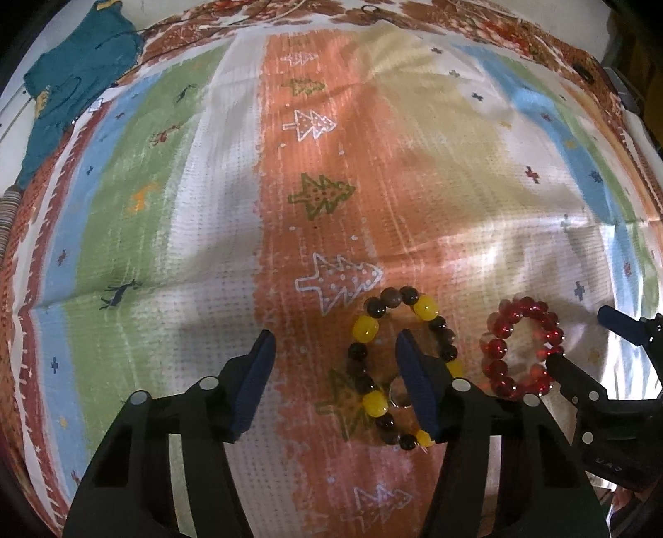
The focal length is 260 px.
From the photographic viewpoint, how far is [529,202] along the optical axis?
14.8 centimetres

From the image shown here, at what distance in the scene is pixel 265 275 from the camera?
0.409 feet

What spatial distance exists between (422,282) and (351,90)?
19.0 cm

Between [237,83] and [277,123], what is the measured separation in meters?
0.101

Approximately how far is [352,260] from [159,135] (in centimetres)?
22.8

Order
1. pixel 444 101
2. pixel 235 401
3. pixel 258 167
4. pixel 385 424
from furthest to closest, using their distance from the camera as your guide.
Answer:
1. pixel 444 101
2. pixel 258 167
3. pixel 385 424
4. pixel 235 401

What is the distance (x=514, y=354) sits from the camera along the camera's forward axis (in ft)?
0.412

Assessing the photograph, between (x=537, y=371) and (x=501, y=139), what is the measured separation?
0.654 feet

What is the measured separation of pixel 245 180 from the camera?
0.159 metres

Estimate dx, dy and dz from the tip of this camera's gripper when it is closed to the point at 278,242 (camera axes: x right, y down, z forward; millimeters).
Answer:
(-33, -52, 11)

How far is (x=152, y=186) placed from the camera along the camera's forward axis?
156mm

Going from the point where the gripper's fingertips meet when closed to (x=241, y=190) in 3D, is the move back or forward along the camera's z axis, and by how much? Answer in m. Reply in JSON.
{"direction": "forward", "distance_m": 0.026}

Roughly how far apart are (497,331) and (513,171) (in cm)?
13.6

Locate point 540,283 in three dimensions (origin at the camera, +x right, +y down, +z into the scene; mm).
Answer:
(144, 7, 137)

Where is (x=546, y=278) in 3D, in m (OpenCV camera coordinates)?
(0.152, 0.004, 0.137)

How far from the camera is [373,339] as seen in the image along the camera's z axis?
0.129 m

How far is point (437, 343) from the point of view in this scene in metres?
0.128

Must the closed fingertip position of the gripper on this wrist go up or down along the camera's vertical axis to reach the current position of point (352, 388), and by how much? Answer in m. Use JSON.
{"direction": "down", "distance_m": 0.024}

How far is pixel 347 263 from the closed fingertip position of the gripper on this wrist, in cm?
4.0

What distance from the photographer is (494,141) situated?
17.4 centimetres

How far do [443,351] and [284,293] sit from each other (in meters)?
0.090

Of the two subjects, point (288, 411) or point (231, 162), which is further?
point (231, 162)

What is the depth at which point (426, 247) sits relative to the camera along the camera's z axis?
13.4 cm

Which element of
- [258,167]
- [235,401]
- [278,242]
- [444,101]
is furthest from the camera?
[444,101]

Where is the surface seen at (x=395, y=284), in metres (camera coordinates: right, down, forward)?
(0.031, 0.006, 0.130)

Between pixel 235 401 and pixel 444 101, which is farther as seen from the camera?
pixel 444 101

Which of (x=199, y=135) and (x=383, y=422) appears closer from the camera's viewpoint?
(x=383, y=422)
